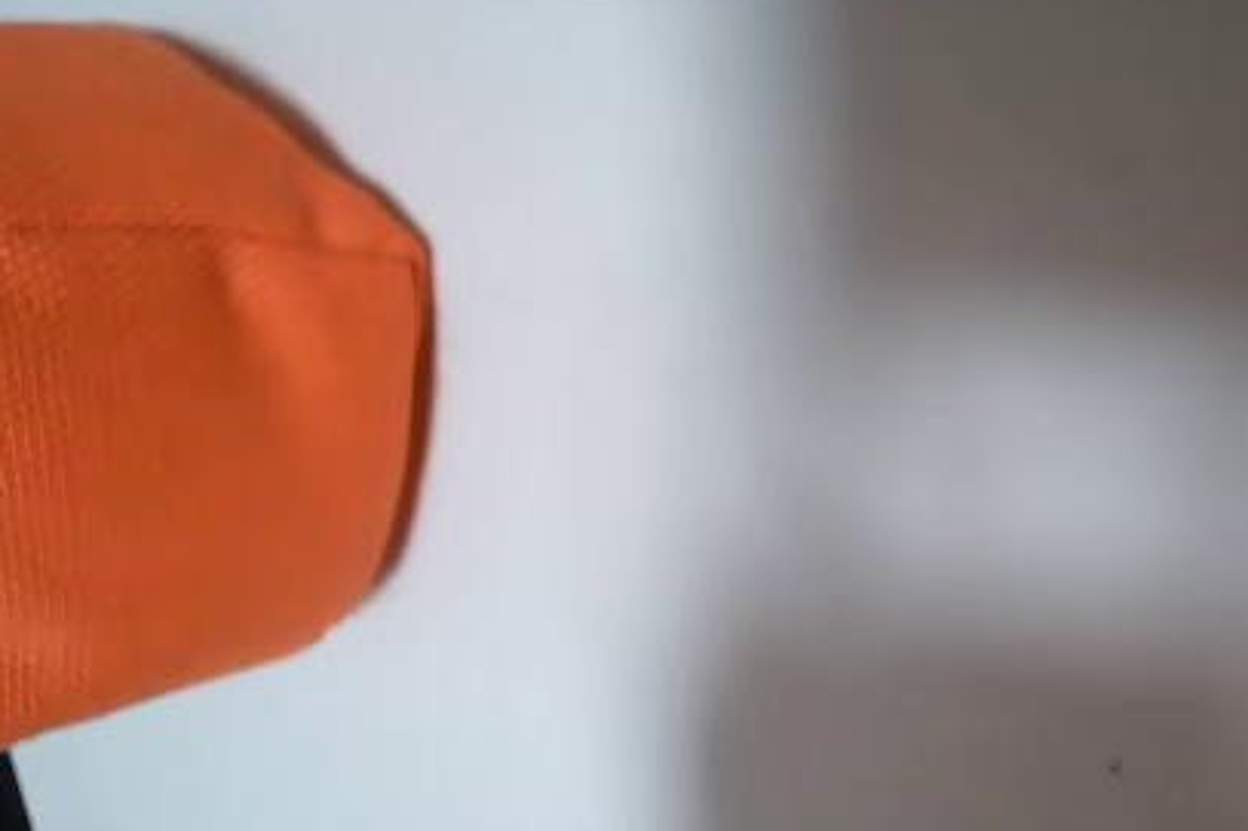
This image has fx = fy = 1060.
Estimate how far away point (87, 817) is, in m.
0.208
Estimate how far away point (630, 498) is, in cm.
11.0
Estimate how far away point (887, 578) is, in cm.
9.9
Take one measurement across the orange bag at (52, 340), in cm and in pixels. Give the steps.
Physical size ≈ 6.5 cm
Edge pixels: (52, 29), (52, 725)
Apparent size = 725 − 29 = 696 px
